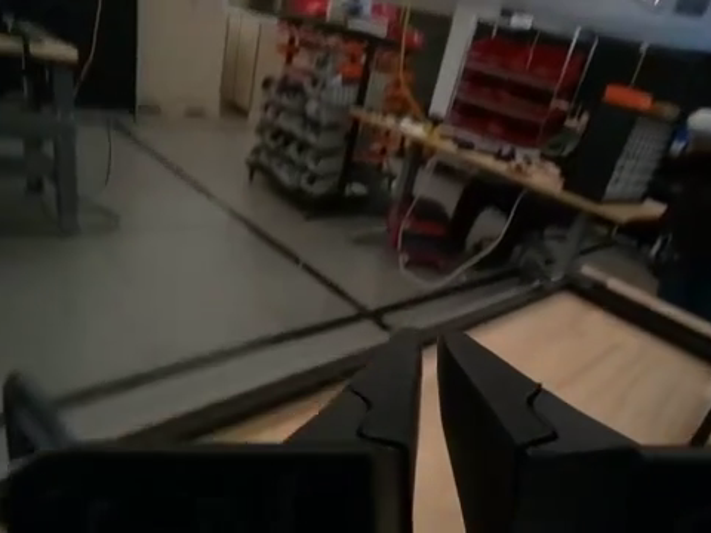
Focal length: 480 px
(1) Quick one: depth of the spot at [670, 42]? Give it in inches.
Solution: 165.9 in
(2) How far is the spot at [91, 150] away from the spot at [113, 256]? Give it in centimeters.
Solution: 182.2 cm
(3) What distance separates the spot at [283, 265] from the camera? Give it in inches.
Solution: 106.0 in
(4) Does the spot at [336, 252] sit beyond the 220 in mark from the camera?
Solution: no
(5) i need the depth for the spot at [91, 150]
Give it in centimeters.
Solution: 376.2 cm
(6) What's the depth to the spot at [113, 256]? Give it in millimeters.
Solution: 2371 mm
